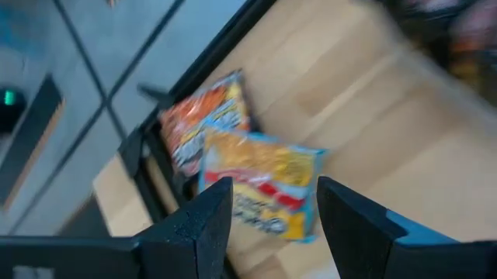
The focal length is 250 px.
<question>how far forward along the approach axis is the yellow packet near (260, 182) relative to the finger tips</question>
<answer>12.5cm</answer>
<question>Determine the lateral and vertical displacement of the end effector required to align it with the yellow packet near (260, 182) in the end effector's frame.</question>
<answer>0.1cm to the left, 6.8cm down</answer>
